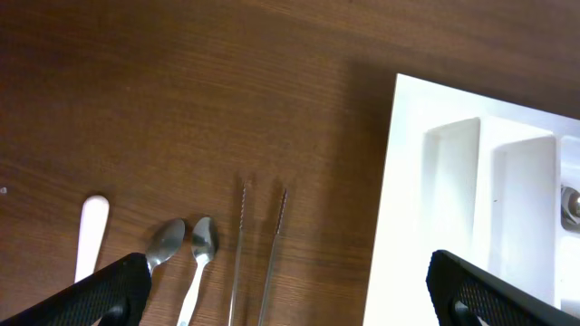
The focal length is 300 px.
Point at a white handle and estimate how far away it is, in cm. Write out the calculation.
Pixel: (95, 206)
Edges: (79, 237), (100, 241)
Size in pixels = sqrt((100 - 79)**2 + (241 - 237)**2) = 21 px
Physical size ~ 1.9 cm
Depth = focal length * physical size / size in pixels = 300 * 1.9 / 21 = 27.1 cm
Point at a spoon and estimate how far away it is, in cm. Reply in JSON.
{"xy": [164, 247], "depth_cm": 26.4}
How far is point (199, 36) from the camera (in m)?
0.323
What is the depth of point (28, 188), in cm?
27.1
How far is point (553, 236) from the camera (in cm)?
26.6
